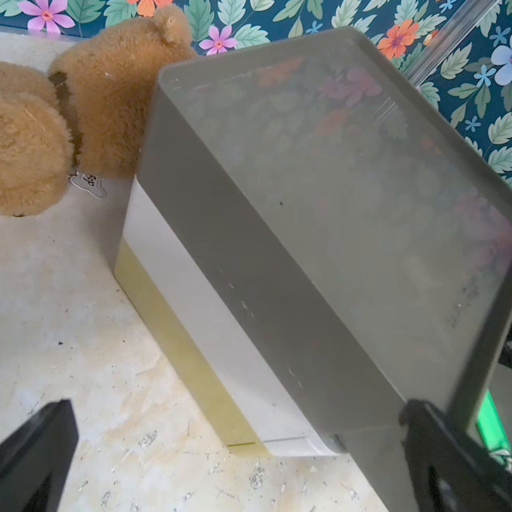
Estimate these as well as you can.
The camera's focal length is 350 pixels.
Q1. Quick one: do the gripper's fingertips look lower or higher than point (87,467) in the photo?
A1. higher

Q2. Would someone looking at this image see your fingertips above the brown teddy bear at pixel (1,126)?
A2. no

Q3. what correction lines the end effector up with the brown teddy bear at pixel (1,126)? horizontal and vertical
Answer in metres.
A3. 0.165 meters to the left, then 0.035 meters up

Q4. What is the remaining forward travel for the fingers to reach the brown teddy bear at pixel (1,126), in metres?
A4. 0.177 meters

